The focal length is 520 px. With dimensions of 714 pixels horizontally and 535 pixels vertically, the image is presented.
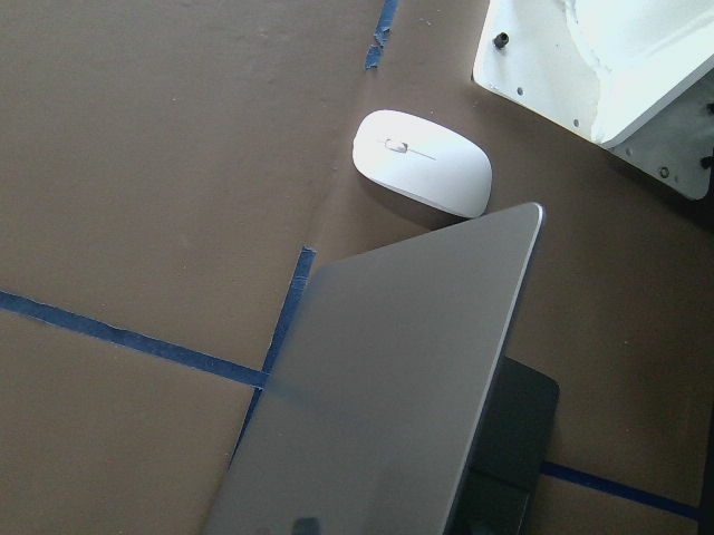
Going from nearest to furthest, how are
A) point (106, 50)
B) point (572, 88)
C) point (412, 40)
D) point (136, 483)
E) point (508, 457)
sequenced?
point (136, 483) → point (106, 50) → point (508, 457) → point (412, 40) → point (572, 88)

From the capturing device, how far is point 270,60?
14.10 inches

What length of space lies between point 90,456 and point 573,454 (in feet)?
1.112

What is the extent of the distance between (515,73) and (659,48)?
111 millimetres

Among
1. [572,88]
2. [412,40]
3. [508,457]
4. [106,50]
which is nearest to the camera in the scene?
[106,50]

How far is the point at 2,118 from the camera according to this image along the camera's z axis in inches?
11.66

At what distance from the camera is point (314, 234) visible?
1.158ft

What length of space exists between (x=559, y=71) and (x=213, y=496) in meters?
0.410

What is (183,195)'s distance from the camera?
0.326 meters

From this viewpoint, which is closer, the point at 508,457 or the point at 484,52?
the point at 508,457

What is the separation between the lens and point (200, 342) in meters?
0.319

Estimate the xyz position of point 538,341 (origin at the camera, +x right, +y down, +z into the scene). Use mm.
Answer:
(141, 56, 405)

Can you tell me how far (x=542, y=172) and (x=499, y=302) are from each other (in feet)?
1.027

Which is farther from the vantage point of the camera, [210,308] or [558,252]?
[558,252]

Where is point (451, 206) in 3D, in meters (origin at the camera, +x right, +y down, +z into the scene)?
(0.067, -0.046, 0.372)

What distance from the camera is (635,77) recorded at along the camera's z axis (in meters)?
0.418

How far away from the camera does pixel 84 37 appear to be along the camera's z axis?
12.49 inches

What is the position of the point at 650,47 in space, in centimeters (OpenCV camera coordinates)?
(23.2, -17.7, 40.9)

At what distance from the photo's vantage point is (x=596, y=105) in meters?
0.438

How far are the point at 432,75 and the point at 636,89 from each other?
16.4cm

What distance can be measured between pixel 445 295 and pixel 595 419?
1.000ft

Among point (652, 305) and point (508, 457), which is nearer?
point (508, 457)

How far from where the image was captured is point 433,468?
0.138m
